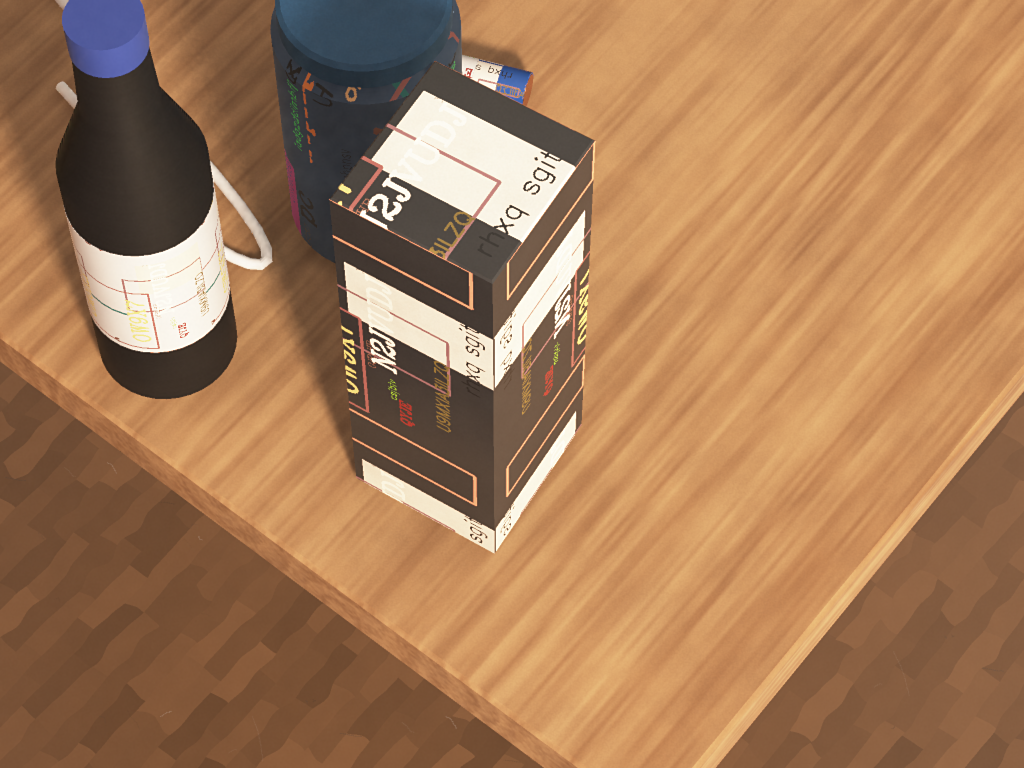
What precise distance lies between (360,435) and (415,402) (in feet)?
0.200

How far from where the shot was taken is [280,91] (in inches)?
46.23

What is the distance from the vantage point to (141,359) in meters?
1.199

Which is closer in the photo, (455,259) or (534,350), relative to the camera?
(455,259)

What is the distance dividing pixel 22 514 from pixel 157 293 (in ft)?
3.357

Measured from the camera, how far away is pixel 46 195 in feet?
4.193

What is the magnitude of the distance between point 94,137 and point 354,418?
0.162 meters

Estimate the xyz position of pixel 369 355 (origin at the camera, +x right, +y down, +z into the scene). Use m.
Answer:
(-0.055, -0.011, 1.105)

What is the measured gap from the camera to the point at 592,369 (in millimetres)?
1235

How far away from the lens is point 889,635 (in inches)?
82.44

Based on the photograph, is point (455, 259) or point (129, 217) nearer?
point (455, 259)

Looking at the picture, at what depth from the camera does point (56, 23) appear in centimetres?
132.5

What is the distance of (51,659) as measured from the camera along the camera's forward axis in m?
2.083

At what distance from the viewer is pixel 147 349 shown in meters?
1.190

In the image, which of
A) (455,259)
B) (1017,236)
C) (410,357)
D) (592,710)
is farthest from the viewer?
(1017,236)

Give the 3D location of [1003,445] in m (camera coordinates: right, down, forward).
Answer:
(0.373, 0.047, 2.172)

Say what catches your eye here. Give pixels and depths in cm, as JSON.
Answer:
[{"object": "bottle", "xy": [142, 211], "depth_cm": 110.3}]

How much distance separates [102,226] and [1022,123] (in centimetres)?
43.7
